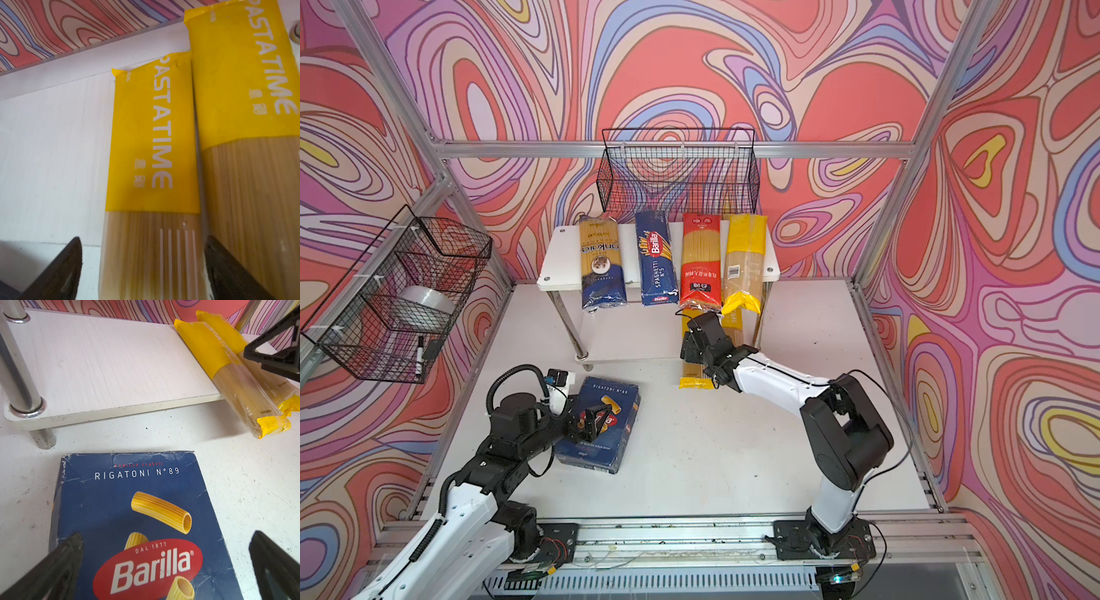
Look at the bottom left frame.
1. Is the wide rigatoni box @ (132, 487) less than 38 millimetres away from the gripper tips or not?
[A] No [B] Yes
A
